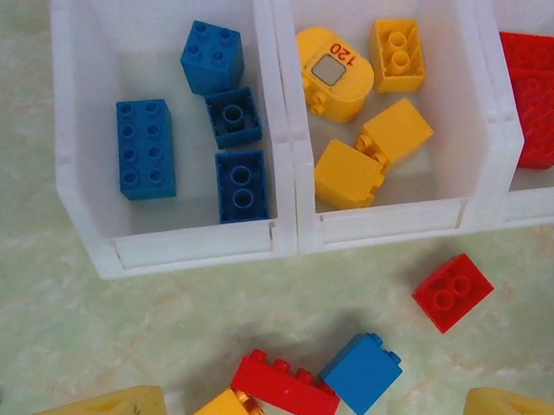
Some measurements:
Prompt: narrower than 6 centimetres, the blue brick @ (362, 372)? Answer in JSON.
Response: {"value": true}

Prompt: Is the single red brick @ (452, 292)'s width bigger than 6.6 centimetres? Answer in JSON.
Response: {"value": false}

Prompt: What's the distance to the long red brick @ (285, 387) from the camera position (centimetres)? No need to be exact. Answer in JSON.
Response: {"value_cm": 24}

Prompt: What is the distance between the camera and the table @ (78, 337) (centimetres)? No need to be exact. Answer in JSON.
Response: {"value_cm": 27}

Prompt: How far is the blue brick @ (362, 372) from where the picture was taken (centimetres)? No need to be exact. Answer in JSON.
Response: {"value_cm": 25}

